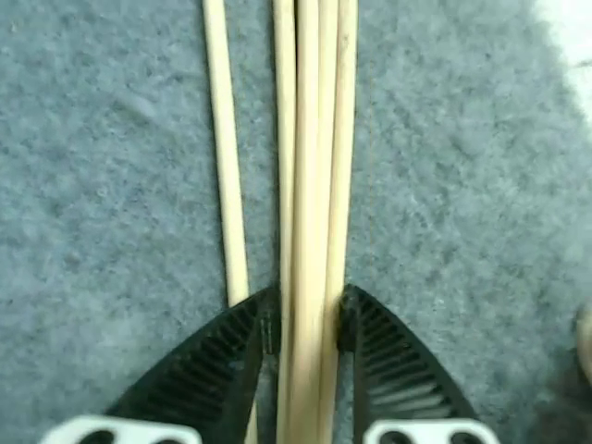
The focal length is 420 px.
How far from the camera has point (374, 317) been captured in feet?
0.352

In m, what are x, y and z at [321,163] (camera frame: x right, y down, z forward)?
(0.004, -0.017, 0.118)

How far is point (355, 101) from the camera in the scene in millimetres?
122

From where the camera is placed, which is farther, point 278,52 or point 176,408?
point 278,52

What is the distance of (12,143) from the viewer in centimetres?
11.6

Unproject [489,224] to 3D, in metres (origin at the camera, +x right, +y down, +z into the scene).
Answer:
(0.054, 0.000, 0.124)

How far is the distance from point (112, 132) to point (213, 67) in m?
0.034

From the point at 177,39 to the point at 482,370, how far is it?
13.1 cm

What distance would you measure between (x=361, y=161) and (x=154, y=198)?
0.197ft

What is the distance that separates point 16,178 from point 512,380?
0.154 m

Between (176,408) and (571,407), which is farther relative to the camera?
(571,407)

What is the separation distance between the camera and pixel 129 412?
7.9 centimetres

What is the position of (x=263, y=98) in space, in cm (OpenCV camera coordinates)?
(-1.3, -3.6, 12.0)

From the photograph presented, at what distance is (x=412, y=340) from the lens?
3.89 inches

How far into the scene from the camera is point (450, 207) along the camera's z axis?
124 mm

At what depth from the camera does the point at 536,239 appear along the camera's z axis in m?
0.125

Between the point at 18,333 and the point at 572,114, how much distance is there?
0.172m

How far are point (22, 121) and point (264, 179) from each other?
0.069 meters

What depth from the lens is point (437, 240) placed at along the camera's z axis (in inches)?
4.86

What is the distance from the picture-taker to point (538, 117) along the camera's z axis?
0.126 meters

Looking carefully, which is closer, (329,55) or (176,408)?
(176,408)
